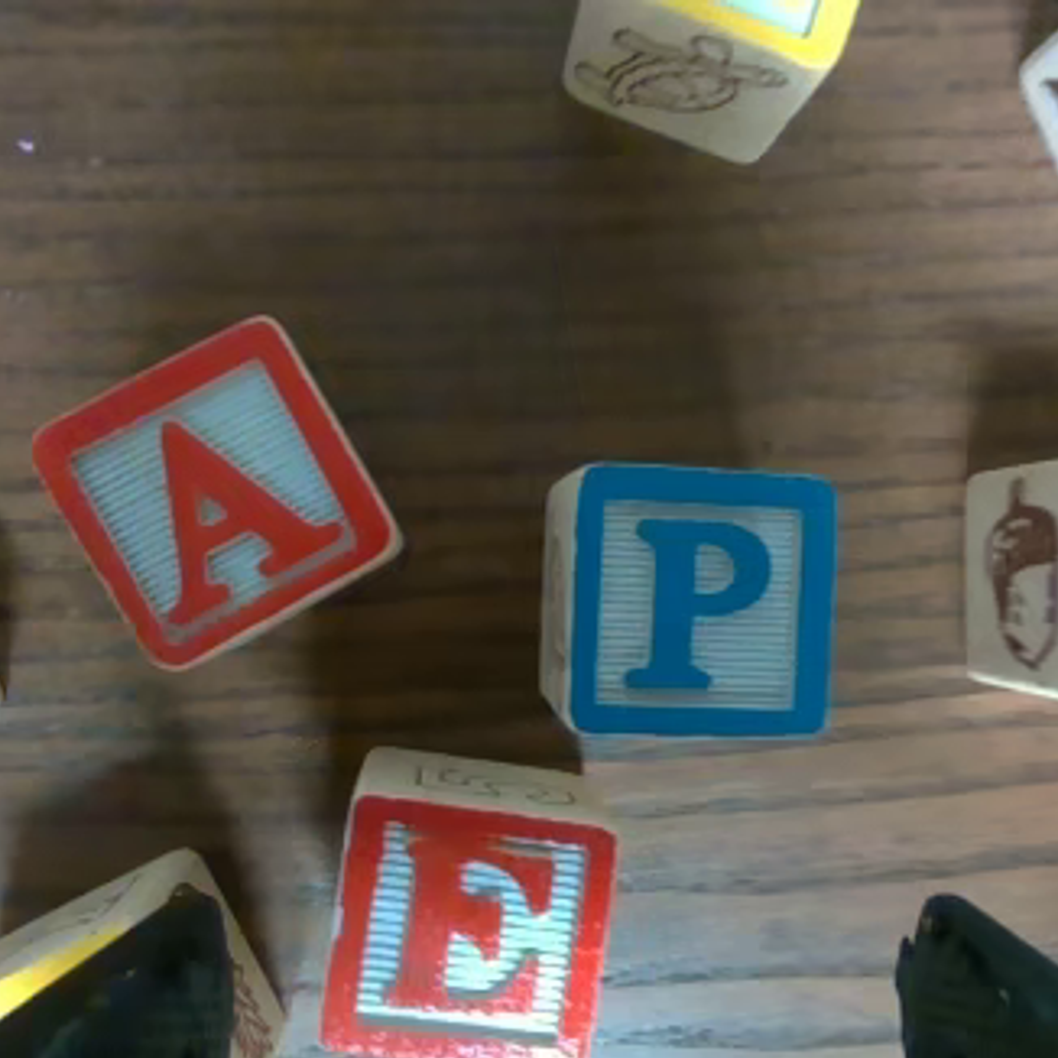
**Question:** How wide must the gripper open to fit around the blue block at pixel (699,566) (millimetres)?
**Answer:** 32 millimetres

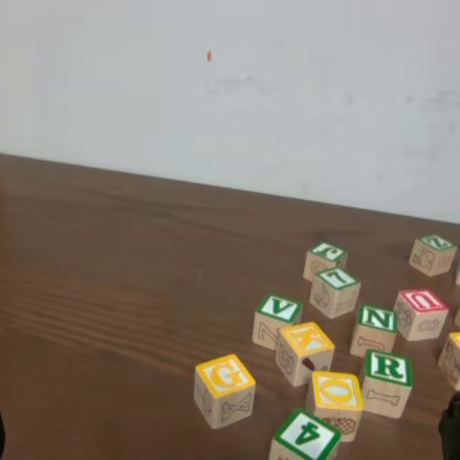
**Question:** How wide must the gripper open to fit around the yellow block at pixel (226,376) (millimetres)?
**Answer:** 28 millimetres

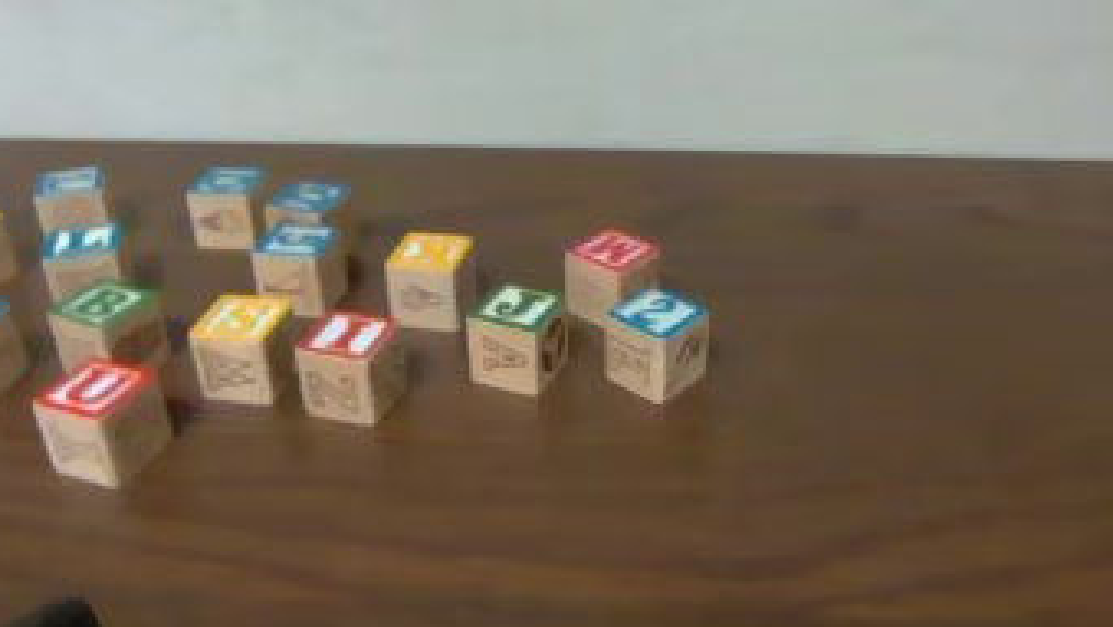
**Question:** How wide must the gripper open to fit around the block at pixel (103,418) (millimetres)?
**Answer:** 43 millimetres

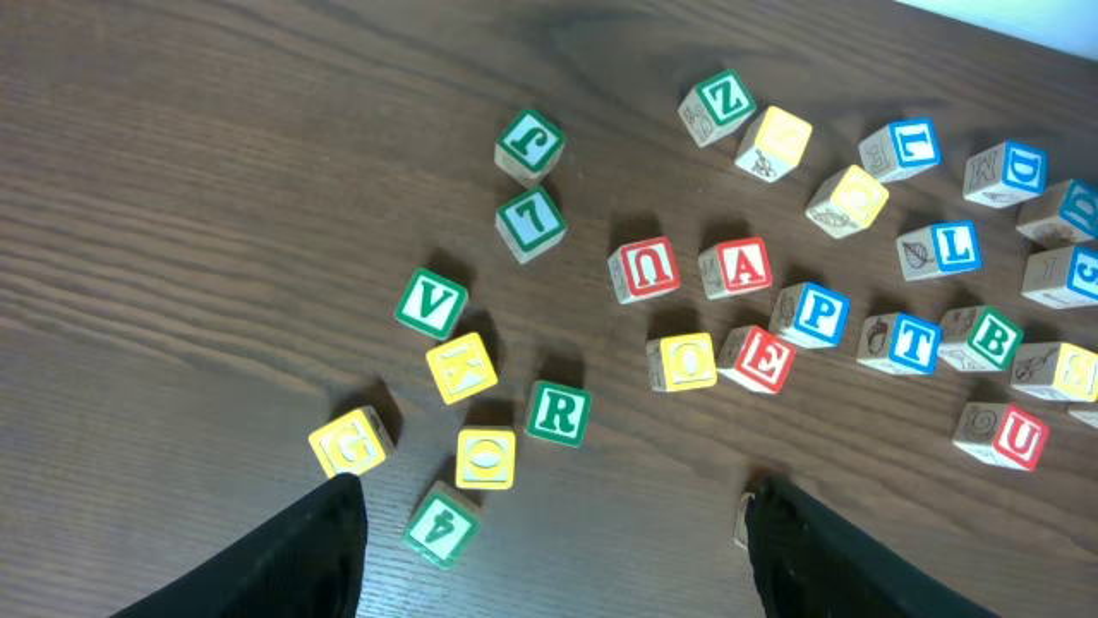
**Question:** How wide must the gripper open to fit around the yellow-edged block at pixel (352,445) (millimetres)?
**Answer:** 35 millimetres

